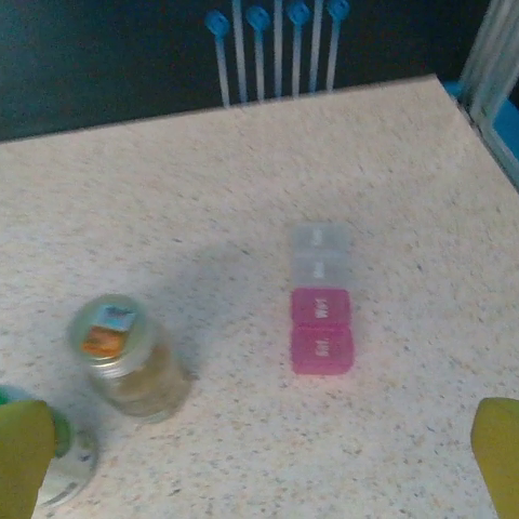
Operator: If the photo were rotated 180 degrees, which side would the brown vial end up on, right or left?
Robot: right
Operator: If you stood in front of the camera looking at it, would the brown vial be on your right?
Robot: yes
